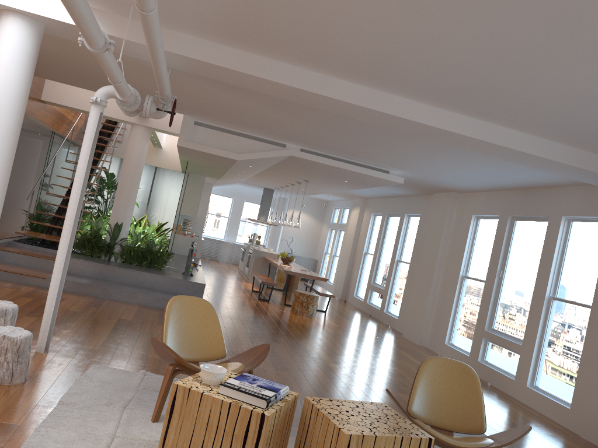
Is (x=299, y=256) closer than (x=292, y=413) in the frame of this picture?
No

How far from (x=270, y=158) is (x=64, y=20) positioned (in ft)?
13.1

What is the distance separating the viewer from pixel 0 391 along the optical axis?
3361mm

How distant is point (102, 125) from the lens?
12.1 meters

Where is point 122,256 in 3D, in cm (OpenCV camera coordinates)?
(-278, 52, 816)

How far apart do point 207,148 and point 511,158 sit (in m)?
4.06

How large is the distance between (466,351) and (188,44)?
5997mm

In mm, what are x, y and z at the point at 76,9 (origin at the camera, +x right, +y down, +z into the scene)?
(-1034, -998, 2409)

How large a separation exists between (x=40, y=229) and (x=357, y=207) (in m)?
7.82

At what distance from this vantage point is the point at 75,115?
33.1 feet

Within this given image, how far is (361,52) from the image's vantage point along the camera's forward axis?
3751 mm

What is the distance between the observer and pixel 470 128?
4735 mm

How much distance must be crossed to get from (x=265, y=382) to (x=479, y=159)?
414 cm

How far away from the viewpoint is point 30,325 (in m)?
4.97

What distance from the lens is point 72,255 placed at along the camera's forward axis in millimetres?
7738

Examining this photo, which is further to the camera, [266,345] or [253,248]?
[253,248]

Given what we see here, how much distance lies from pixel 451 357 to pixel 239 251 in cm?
1026

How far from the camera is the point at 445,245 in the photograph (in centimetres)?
895

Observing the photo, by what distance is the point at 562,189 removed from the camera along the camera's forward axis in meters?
6.45

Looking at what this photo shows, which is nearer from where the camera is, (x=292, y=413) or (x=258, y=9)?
(x=292, y=413)

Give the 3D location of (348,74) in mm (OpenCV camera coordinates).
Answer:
(414, -1238, 4298)

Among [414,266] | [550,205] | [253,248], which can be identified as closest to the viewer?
[550,205]

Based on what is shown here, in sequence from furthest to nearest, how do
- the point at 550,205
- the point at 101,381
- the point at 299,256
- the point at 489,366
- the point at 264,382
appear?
the point at 299,256
the point at 489,366
the point at 550,205
the point at 101,381
the point at 264,382
